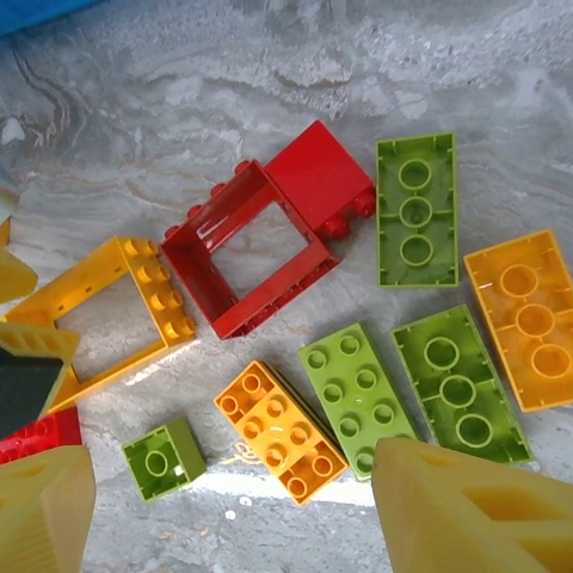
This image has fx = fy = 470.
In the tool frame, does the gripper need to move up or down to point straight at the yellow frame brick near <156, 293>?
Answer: down
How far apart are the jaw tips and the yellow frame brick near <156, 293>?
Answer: about 15.3 centimeters
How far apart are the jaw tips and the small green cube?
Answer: about 15.7 centimeters
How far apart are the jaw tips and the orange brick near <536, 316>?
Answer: about 14.6 centimeters
